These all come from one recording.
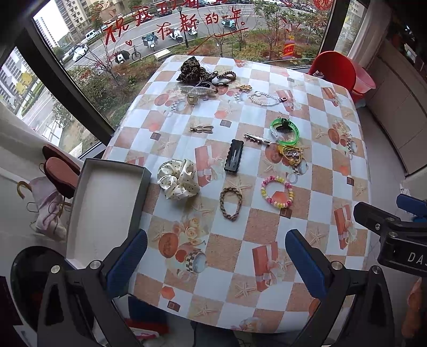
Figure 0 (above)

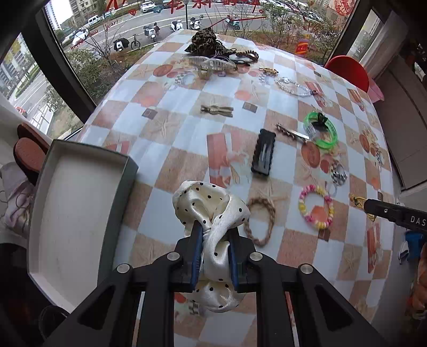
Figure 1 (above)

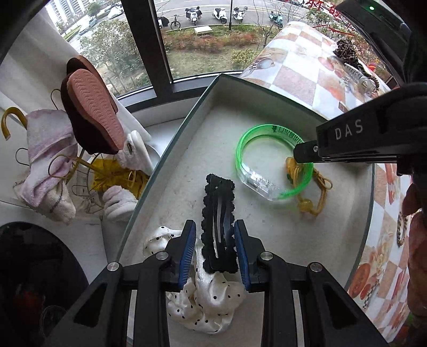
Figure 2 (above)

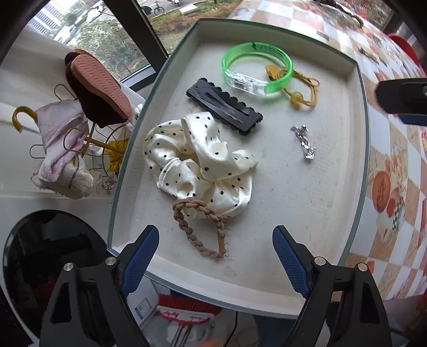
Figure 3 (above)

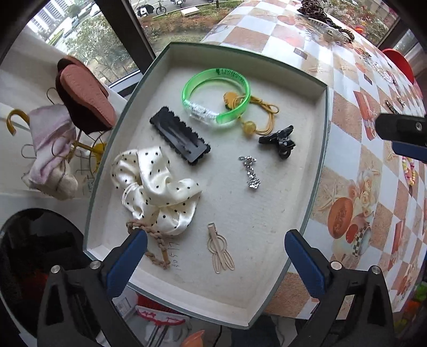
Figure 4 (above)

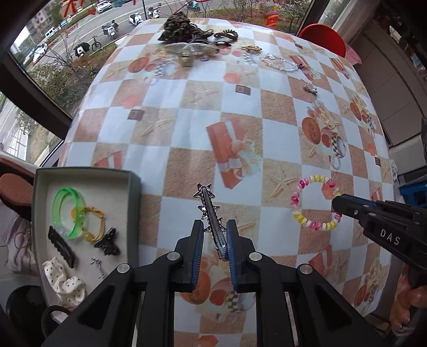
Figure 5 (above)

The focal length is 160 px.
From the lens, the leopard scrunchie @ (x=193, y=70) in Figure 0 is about 0.41 m away.
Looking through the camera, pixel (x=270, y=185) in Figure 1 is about 0.23 m away.
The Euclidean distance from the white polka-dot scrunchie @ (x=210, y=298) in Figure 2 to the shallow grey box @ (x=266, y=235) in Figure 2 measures 0.08 m.
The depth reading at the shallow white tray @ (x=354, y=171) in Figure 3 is 0.12 m.
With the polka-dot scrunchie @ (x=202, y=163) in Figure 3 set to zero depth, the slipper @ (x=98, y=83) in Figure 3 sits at 0.13 m.
